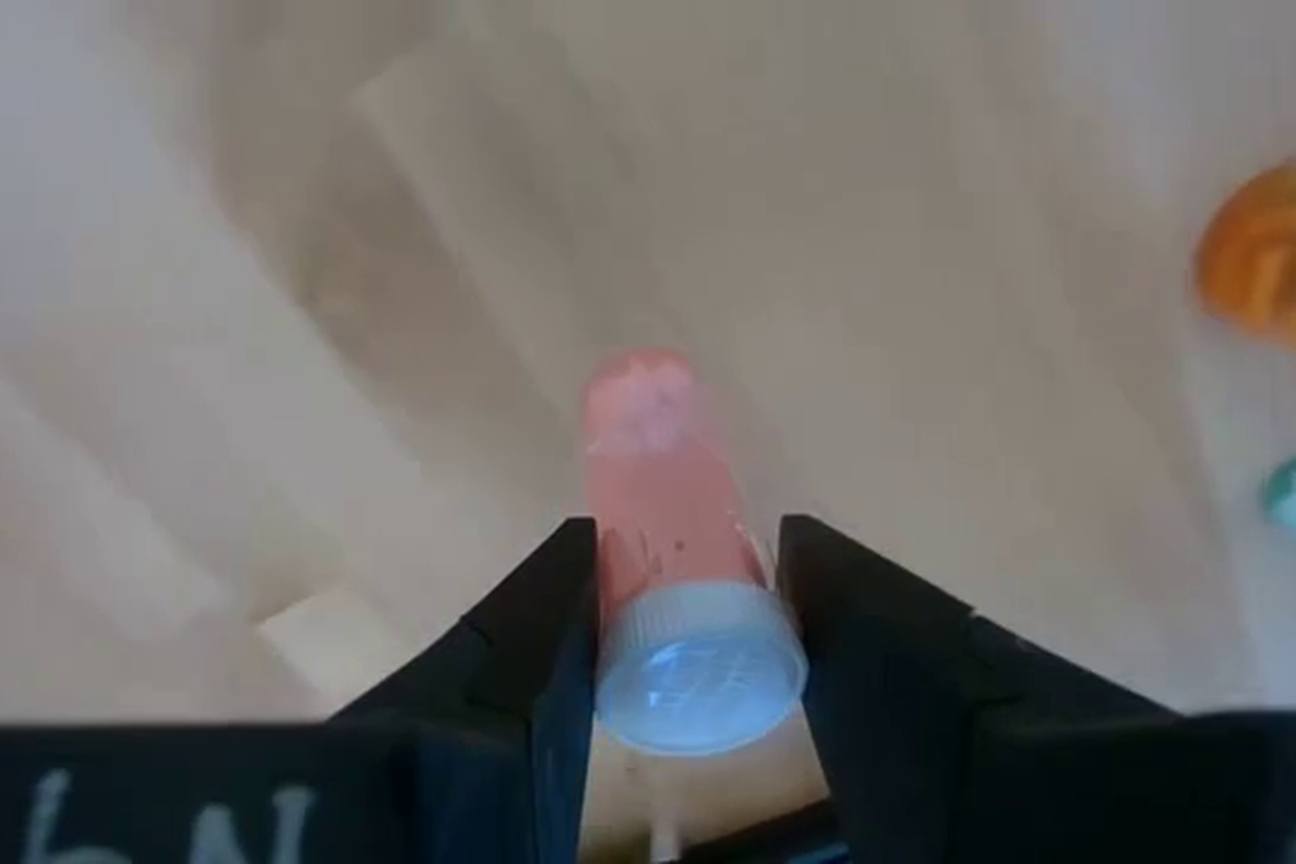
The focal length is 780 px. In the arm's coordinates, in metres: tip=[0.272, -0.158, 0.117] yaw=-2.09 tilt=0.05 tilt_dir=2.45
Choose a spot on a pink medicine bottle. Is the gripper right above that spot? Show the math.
Pink medicine bottle: at (656, 481)
Spot straight below the gripper: (684, 560)
Error right in the image ≈ -0.003 m
Error up in the image ≈ 0.010 m
Image right, in the arm's axes = (cos(yaw), sin(yaw)) = (cos(-2.09), sin(-2.09)) = (-0.496, -0.868)
Image up, in the arm's axes = (-sin(yaw), cos(yaw)) = (0.868, -0.496)
Move = error right × image right + error up × image up = -0.003 × (-0.496, -0.868) + 0.010 × (0.868, -0.496) = (0.010, -0.002) m
Goal = tip + move = (0.272, -0.158) + (0.010, -0.002) = (0.282, -0.160) m
Length of the move = √(0.010² + (-0.002)²) = 0.010 m
Lined up (within 0.02 m)? 0.010 < 0.02, so yes
